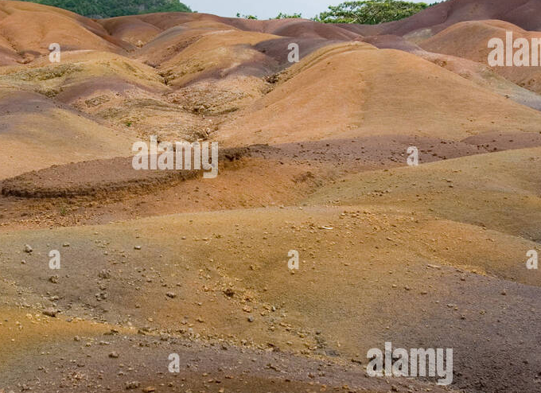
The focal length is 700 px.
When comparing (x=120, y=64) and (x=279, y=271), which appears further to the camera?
(x=120, y=64)

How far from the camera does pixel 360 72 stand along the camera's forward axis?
3158cm

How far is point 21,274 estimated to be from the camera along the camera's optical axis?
9745 millimetres

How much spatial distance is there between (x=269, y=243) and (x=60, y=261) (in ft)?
10.9

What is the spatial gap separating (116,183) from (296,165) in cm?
518

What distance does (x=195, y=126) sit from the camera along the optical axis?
29906 millimetres

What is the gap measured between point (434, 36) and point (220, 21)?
20.9 m

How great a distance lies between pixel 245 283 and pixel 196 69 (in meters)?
32.4

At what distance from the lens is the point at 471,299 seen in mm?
10337

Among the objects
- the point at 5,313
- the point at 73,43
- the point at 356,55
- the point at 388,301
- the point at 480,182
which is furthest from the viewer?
the point at 73,43

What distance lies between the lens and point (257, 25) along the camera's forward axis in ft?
232

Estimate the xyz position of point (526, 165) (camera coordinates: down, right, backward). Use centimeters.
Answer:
(-75, 604, -1779)

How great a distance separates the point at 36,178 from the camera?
16.5m

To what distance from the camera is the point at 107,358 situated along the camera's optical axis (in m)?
7.73

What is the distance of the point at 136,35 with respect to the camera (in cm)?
6423

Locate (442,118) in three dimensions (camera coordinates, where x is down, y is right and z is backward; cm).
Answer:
(-280, 613, -2647)

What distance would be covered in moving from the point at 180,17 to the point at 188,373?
223ft

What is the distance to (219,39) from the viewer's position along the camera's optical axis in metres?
48.0

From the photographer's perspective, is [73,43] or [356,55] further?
[73,43]

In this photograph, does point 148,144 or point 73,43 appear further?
point 73,43

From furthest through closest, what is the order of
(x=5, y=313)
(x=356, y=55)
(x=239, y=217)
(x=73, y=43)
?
(x=73, y=43) > (x=356, y=55) > (x=239, y=217) > (x=5, y=313)

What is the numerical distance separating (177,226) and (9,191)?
20.5 ft

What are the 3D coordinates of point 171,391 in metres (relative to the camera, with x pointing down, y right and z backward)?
(1.94, -0.99, -6.97)
